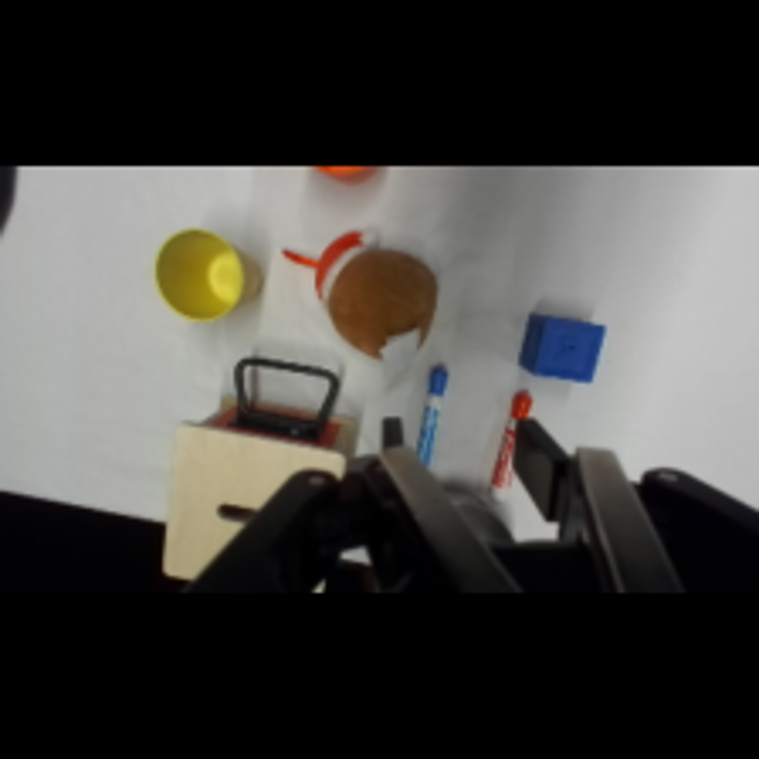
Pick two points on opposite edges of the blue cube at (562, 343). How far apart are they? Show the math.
Actual size ~ 5.5 cm
Edges: (556, 378), (567, 318)
Size in pixels = sqrt((567 - 556)**2 + (378 - 318)**2) = 61 px
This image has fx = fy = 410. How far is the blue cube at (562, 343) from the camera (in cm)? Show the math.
Depth = focal length * actual size / size in pixels = 410 * 5.5 / 61 = 37.0 cm
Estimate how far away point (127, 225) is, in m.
0.43
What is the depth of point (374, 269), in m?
0.36
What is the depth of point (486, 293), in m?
0.42
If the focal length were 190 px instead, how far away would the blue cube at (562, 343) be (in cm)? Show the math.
Depth = focal length * actual size / size in pixels = 190 * 5.5 / 61 = 17.1 cm
